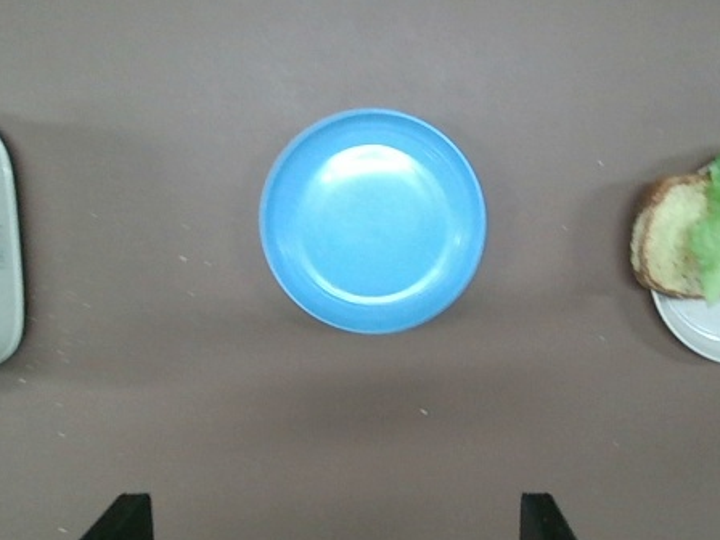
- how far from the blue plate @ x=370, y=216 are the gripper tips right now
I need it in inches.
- ~16.5 in
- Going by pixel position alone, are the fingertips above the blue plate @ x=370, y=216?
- no
